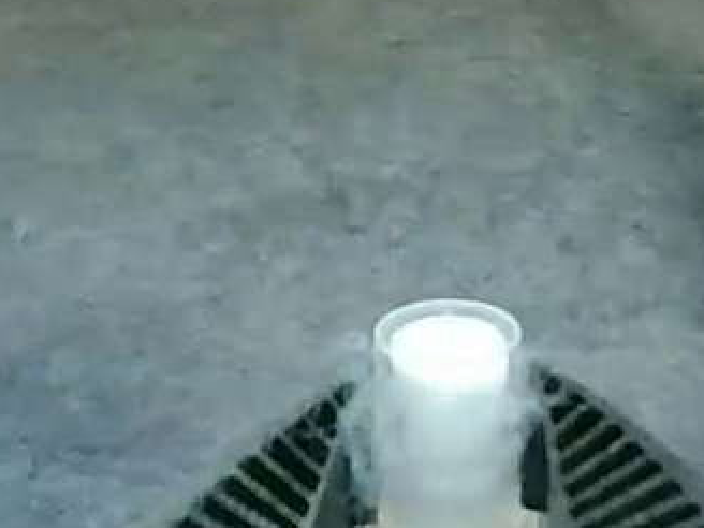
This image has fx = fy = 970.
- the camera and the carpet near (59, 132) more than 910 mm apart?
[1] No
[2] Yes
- [1] No
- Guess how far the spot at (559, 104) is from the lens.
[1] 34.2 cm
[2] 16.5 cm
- [1] 34.2 cm
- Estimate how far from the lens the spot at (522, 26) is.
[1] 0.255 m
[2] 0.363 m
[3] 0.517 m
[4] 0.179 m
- [2] 0.363 m
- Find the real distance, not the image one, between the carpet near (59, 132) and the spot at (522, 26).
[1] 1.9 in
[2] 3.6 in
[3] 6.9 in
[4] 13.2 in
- [3] 6.9 in
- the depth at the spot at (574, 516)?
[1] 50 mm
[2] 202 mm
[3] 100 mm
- [3] 100 mm
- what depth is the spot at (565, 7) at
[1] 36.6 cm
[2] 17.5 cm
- [1] 36.6 cm
